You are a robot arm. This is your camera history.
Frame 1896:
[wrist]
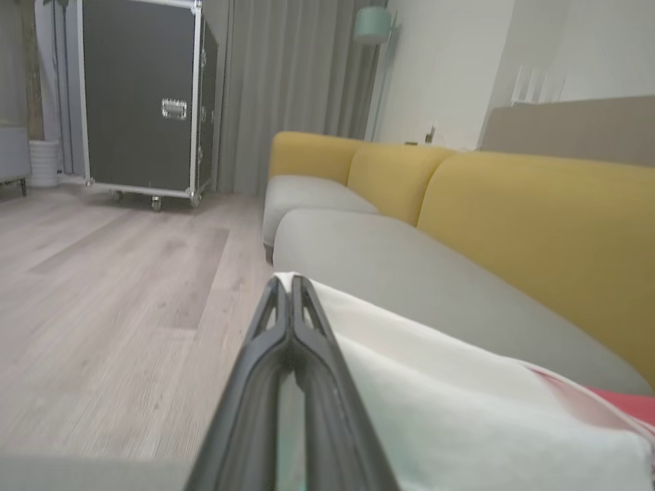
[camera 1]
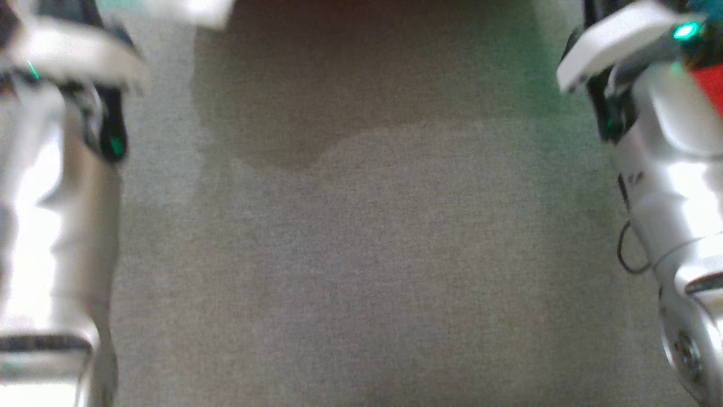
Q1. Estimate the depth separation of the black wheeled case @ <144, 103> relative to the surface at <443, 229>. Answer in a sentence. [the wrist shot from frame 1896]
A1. The gap is 65 cm.

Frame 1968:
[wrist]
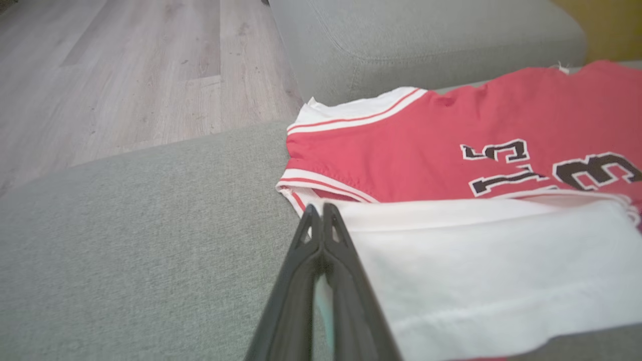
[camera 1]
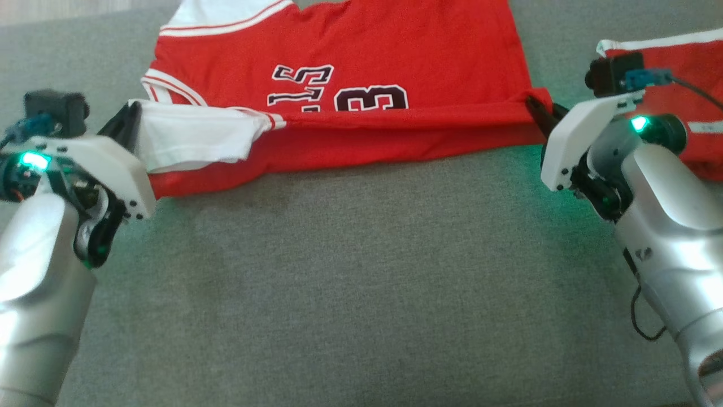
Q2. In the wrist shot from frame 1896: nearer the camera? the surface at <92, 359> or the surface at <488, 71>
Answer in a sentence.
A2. The surface at <92, 359> is nearer.

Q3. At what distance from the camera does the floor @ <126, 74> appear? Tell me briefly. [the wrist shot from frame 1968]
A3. Somewhere near 96 cm.

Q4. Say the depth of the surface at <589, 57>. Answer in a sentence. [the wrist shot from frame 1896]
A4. The camera is 148 cm from the surface at <589, 57>.

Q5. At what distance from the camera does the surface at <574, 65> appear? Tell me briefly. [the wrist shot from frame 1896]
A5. Depth: 155 cm.

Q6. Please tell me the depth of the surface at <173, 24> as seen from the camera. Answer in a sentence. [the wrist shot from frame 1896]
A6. Its depth is about 192 cm.

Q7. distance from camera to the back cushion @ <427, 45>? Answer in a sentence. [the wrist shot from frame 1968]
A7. It's roughly 39 cm from the lens.

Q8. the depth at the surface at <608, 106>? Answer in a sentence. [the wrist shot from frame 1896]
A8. Its depth is about 112 cm.

